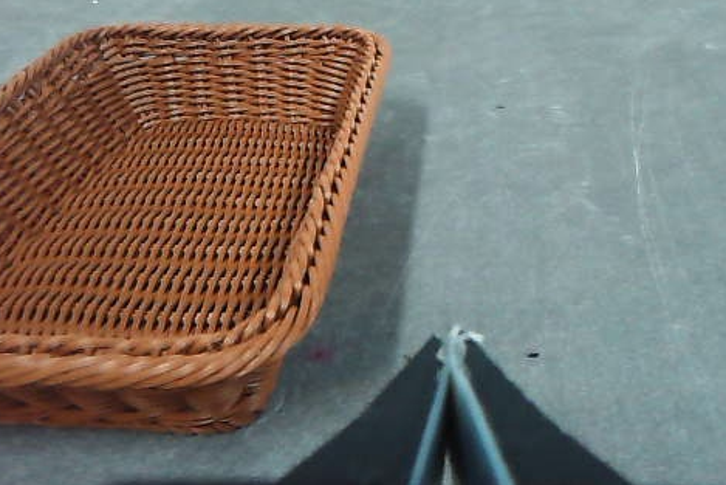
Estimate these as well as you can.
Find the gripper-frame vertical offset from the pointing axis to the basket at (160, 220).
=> down 2.2 inches
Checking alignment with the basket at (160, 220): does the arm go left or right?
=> left
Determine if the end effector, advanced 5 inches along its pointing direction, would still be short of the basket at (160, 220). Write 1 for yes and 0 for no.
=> 1
